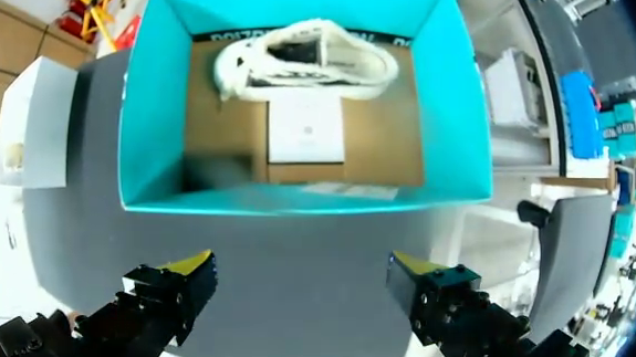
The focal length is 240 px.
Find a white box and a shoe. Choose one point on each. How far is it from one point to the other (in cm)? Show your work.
White box: at (306, 134), depth ≈ 34.7 cm
Shoe: at (311, 56), depth ≈ 27.8 cm
Difference in the image plane ≈ 9.3 cm
Depth difference = 34.7 - 27.8 = 6.9 cm
Distance = √(difference in the image plane² + depth difference²) = √(9.3² + 6.9²) = 11.6 cm
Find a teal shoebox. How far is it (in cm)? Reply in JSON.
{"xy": [196, 6], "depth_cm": 24.6}
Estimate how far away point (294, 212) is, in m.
0.193
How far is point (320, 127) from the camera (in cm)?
34.7
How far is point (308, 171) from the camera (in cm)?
34.7
